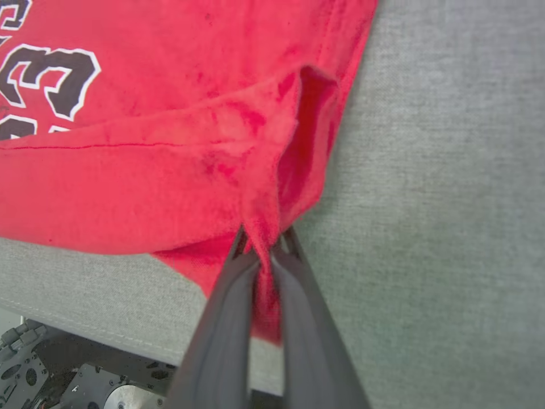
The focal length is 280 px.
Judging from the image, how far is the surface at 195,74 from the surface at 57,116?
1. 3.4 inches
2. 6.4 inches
1
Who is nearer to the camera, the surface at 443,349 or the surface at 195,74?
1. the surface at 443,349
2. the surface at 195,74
1
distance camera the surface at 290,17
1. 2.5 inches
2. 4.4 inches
2
